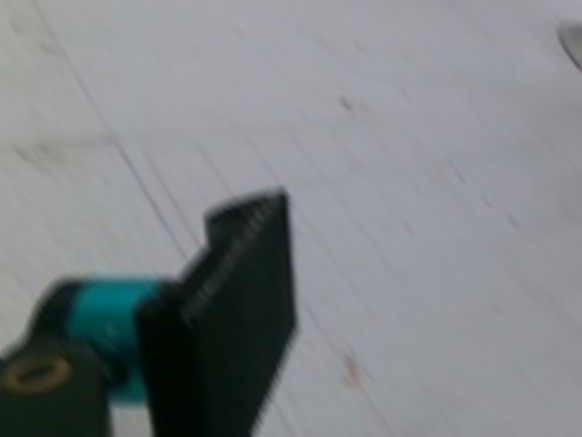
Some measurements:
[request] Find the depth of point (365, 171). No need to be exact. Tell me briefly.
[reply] Close to 26 centimetres.
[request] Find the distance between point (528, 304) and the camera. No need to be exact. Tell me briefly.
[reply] I'd estimate 23 centimetres.
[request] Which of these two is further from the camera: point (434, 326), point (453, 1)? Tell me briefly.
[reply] That would be point (453, 1).
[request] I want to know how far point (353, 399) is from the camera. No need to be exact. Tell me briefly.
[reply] Approximately 18 centimetres.
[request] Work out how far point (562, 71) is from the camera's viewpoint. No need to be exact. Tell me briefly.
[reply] 42 centimetres, roughly.
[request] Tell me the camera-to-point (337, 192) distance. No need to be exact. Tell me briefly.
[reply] 24 centimetres from the camera.
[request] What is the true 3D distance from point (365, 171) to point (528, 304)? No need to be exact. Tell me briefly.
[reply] Best guess: 8 centimetres.
